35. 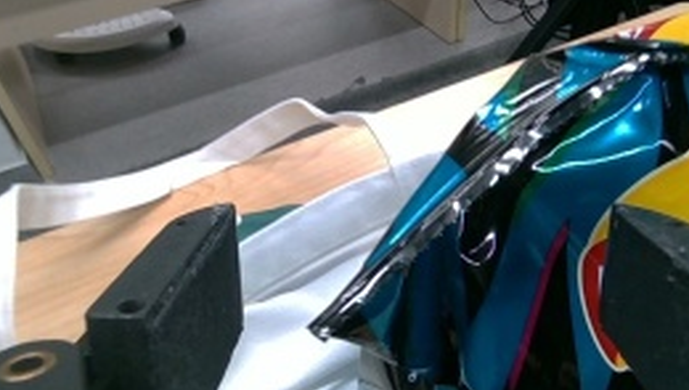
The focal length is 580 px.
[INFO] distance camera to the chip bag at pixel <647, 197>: 3.7 inches
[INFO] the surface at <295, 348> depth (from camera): 10.2 inches
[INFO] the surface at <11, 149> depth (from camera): 49.8 inches
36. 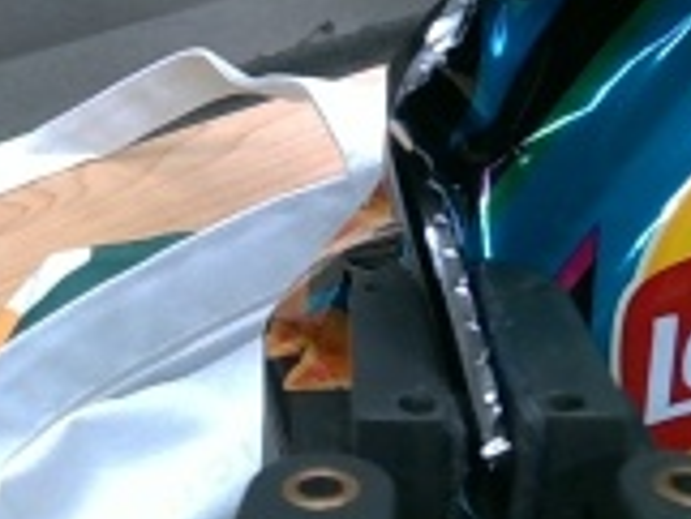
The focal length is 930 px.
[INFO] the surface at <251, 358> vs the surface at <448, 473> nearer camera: the surface at <448, 473>
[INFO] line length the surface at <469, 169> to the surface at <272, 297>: 6.5 inches
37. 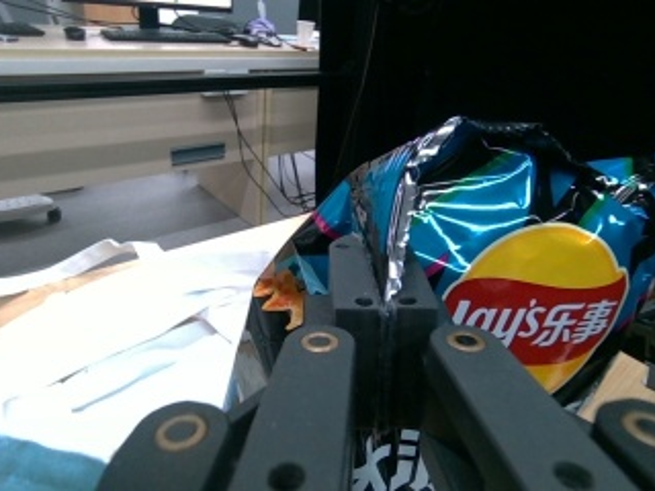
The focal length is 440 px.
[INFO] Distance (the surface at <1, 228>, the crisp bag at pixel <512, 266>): 82.5 inches
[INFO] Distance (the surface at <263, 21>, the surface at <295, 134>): 21.1 inches
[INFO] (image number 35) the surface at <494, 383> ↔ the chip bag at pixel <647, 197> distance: 1.9 inches
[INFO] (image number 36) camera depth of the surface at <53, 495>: 9.1 inches
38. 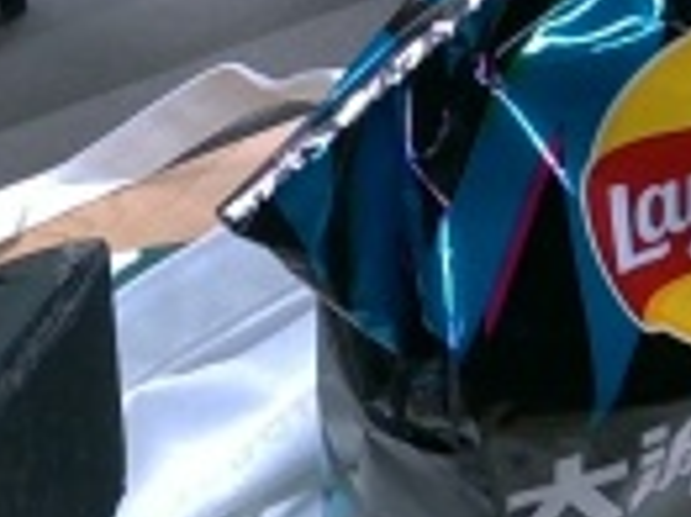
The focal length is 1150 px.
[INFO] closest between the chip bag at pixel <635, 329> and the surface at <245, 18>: the chip bag at pixel <635, 329>
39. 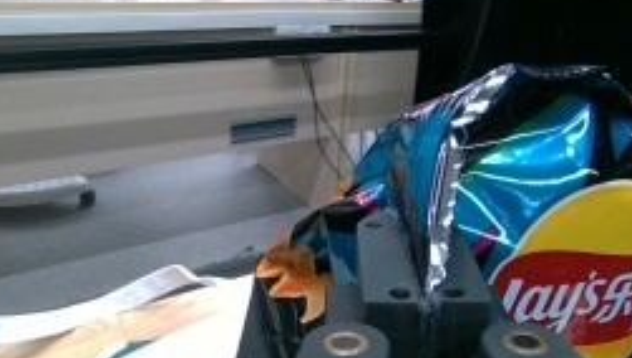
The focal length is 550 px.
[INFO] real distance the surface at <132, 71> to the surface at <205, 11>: 9.6 inches
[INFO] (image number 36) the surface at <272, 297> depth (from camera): 10.3 inches
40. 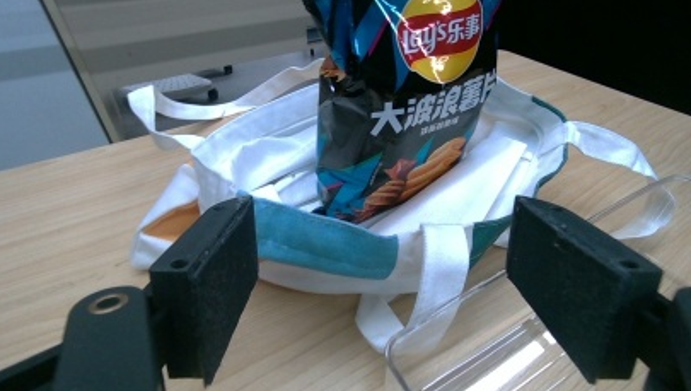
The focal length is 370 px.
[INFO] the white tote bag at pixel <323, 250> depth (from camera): 7.7 inches
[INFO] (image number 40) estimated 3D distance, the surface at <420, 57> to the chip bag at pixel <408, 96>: 0.9 inches
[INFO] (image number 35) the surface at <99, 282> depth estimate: 13.4 inches
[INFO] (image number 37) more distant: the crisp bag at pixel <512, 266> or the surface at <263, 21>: the surface at <263, 21>
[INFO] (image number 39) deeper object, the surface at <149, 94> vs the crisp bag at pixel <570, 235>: the surface at <149, 94>
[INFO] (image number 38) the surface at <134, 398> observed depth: 12.5 inches
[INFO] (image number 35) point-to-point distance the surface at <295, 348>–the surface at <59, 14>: 45.3 inches
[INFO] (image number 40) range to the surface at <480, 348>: 9.4 inches
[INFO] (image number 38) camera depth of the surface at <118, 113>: 64.3 inches
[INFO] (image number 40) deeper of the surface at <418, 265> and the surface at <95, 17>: the surface at <95, 17>
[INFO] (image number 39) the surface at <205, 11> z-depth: 50.6 inches
